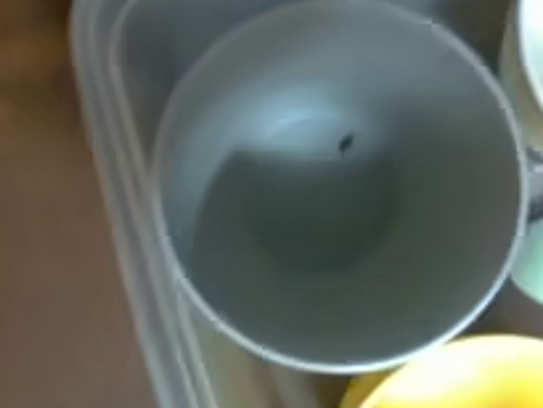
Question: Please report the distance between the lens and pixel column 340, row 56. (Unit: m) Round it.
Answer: Roughly 0.20 meters.

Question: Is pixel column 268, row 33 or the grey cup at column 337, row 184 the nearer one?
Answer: Pixel column 268, row 33.

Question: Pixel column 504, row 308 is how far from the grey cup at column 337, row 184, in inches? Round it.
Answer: Roughly 3 inches.

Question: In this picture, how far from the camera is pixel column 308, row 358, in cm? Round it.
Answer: Roughly 17 centimeters.

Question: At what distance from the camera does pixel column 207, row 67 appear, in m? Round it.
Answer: Roughly 0.18 meters.

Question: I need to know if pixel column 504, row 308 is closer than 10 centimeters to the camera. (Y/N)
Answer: N.

